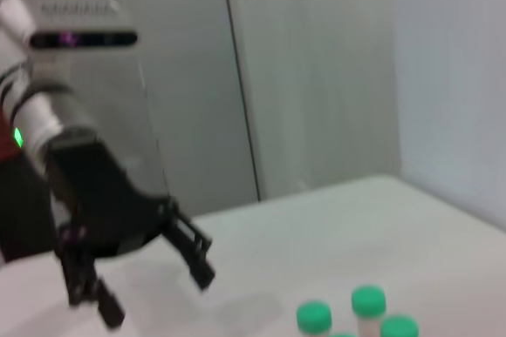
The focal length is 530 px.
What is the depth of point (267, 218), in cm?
77.1
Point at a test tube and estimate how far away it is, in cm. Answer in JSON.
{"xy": [313, 314], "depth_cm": 32.4}
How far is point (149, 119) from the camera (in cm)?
251.4
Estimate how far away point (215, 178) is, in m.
2.70
